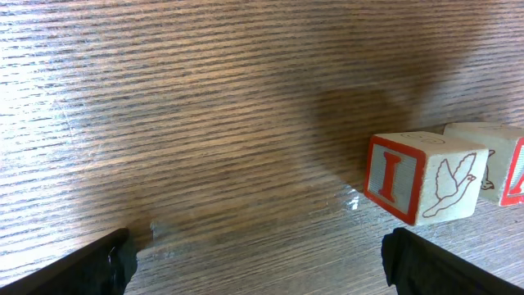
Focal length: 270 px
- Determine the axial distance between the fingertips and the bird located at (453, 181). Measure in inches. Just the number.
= 0.4
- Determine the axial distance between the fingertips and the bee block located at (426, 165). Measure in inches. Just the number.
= 0.3
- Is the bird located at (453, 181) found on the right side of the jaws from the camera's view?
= Yep
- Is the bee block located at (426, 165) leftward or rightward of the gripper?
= right
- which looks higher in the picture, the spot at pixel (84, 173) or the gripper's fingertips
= The spot at pixel (84, 173)
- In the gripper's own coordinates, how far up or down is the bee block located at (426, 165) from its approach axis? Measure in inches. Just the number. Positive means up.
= 1.1
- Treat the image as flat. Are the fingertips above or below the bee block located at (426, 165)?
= Below
